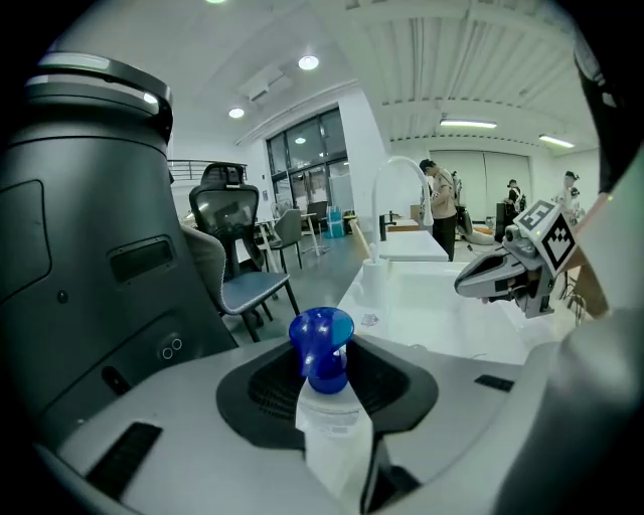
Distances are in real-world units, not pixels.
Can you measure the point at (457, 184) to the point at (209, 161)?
~6.86m
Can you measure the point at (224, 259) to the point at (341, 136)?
~5.35m
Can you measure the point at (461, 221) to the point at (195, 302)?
~2.53m
